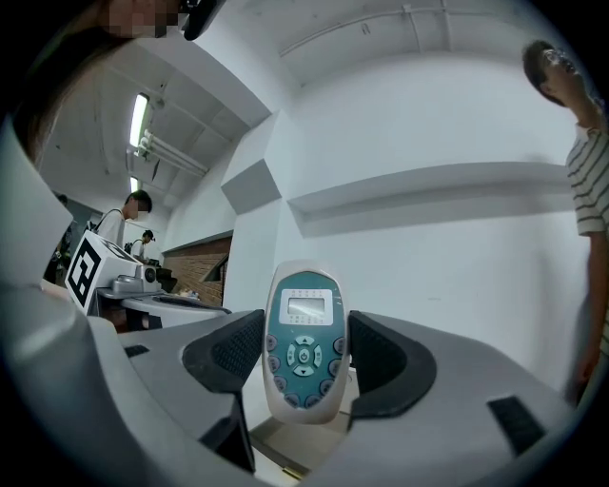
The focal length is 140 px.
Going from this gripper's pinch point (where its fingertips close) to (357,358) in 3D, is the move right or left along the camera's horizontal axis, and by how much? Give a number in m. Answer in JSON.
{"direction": "right", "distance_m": 0.039}

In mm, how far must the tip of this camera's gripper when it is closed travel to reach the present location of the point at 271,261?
514

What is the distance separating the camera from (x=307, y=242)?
755 millimetres

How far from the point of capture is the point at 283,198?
683 mm

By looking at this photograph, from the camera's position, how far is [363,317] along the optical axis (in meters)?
0.078

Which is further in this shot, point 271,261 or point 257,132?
point 257,132

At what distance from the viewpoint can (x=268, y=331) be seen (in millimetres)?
84

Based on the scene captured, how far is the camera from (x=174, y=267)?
89.14 inches

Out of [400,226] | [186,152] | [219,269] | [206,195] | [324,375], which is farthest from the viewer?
[186,152]

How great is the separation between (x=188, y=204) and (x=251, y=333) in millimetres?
3208

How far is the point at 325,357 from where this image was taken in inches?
2.89

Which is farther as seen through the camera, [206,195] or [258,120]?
[206,195]

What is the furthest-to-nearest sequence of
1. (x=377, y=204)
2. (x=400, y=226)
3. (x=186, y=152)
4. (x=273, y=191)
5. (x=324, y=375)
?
(x=186, y=152) > (x=273, y=191) > (x=377, y=204) > (x=400, y=226) > (x=324, y=375)

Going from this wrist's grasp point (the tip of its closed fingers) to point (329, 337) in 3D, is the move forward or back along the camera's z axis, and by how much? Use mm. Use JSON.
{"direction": "back", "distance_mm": 26}

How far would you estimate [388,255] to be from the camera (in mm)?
535

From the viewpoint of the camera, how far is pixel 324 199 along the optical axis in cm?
66.4

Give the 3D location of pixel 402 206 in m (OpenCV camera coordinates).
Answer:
(0.416, -0.152, 0.551)

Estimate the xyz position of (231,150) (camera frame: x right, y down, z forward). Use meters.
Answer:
(-1.065, -1.298, 1.712)

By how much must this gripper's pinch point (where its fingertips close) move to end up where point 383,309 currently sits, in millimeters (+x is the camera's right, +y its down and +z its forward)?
(304, 211, 383)

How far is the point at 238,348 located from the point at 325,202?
0.689 m

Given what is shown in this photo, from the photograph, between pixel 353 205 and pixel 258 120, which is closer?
pixel 353 205

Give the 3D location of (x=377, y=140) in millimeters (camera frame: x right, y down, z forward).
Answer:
(311, -446, 517)

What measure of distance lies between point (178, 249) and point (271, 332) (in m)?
3.389

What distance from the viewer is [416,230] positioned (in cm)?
49.9

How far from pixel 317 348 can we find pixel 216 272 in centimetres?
102.1

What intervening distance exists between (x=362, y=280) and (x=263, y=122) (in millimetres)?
1161

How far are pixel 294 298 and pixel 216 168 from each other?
8.137 feet
